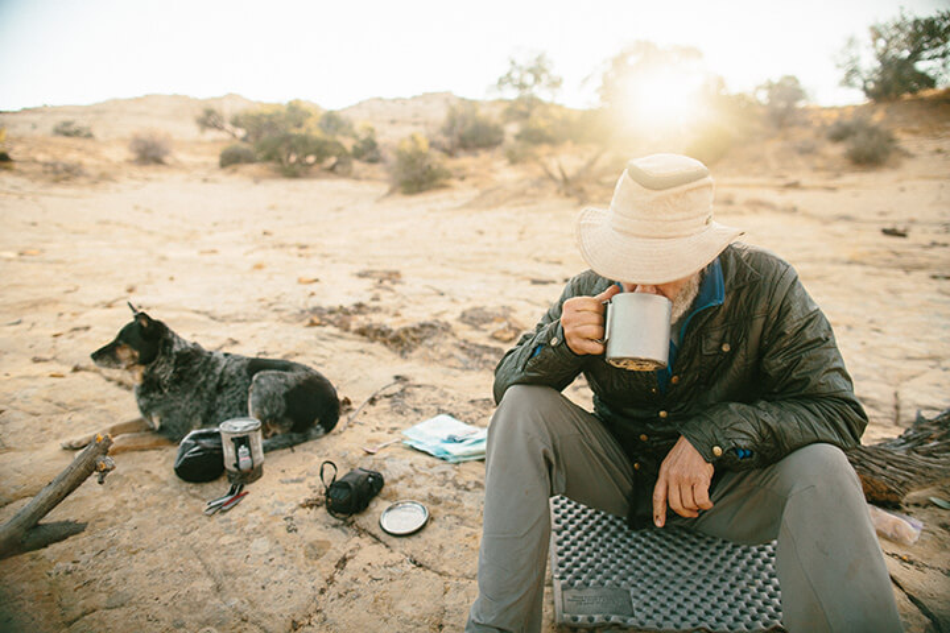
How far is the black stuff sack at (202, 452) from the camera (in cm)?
253.5
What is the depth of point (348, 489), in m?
2.27
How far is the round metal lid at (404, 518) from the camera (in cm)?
223.2
